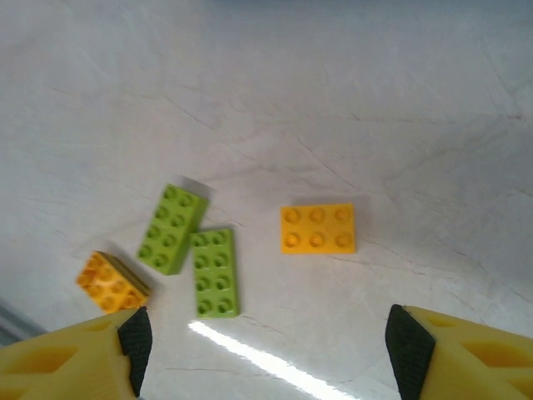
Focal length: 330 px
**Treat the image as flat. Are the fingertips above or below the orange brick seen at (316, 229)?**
below

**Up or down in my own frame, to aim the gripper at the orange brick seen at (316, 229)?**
down

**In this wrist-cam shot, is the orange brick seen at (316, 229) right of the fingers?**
yes

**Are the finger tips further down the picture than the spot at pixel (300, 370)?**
no

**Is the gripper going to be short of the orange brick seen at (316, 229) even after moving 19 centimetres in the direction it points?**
no

